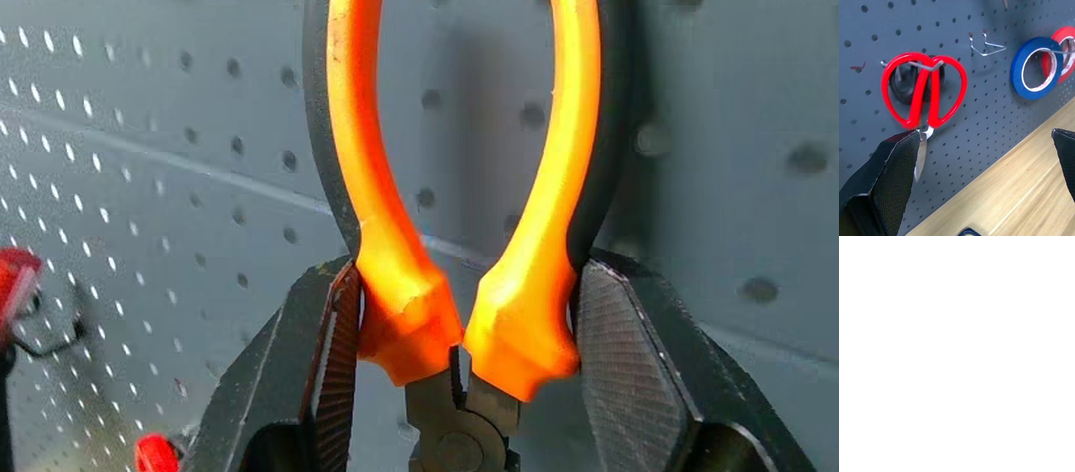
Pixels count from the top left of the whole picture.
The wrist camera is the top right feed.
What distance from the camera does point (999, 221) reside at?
0.321 metres

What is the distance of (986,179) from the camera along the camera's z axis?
39.1 cm

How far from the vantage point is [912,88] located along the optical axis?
20.4 cm

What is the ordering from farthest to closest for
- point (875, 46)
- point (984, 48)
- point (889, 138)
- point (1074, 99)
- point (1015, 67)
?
1. point (1074, 99)
2. point (1015, 67)
3. point (984, 48)
4. point (875, 46)
5. point (889, 138)

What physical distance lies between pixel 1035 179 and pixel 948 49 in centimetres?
30.0

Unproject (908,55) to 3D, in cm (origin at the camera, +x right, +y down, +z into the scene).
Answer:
(-4.7, -6.1, 19.0)

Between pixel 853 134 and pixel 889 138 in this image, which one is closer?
pixel 889 138

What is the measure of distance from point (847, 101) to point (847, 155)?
6.6 centimetres

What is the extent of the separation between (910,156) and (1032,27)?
0.331 meters

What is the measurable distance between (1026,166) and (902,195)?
0.376 meters

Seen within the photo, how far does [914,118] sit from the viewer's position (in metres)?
0.210

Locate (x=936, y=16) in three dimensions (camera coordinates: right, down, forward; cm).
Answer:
(-2.3, -11.8, 22.3)

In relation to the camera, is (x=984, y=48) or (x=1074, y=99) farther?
(x=1074, y=99)

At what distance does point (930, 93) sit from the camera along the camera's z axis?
20.9 cm

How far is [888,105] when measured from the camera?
0.206 metres

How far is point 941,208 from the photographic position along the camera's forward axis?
1.165ft

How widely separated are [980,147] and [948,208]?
0.127 meters

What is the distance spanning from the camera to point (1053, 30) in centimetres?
36.5

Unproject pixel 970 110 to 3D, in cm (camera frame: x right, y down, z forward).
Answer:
(2.2, -1.2, 31.5)

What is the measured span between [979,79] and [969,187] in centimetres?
21.6

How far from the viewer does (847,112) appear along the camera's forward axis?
0.694ft

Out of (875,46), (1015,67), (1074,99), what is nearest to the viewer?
(875,46)

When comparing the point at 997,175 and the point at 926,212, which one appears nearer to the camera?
the point at 926,212
